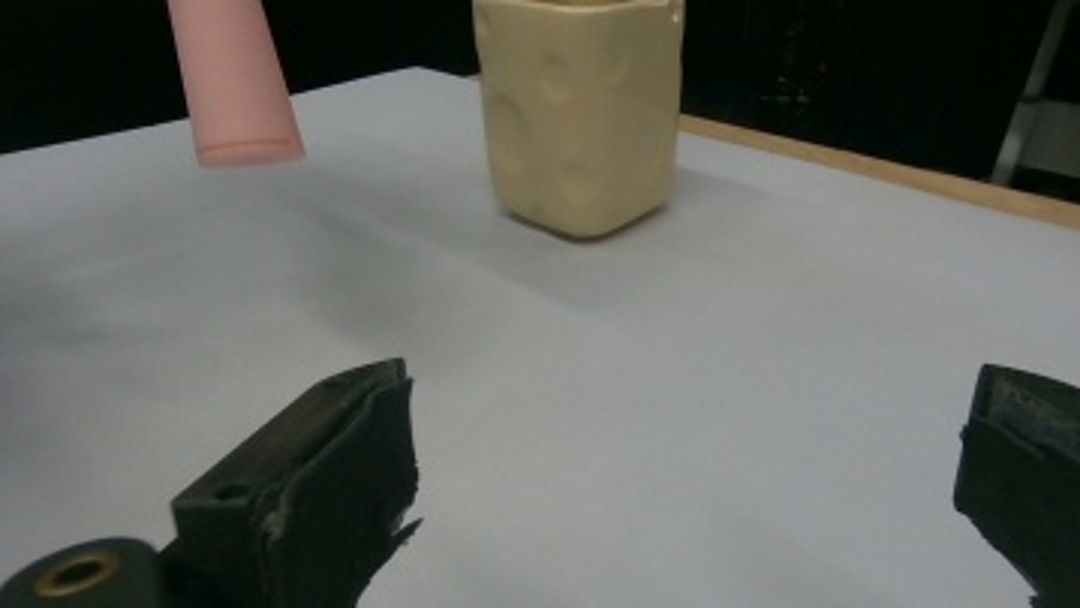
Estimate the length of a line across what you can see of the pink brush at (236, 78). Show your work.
True size ≈ 2.9 cm
Edge pixels: (184, 89), (281, 70)
Apparent size = √((281 - 184)² + (89 - 70)²) = 99 px
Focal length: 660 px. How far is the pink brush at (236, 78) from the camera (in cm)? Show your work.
Depth = focal length · true size / apparent size = 660 · 2.9 / 99 = 19.3 cm
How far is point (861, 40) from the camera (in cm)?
165.2
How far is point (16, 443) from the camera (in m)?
0.223
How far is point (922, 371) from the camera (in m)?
0.256
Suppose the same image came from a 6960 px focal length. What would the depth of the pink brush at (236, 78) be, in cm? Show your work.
Depth = focal length · true size / apparent size = 6960 · 2.9 / 99 = 203.9 cm
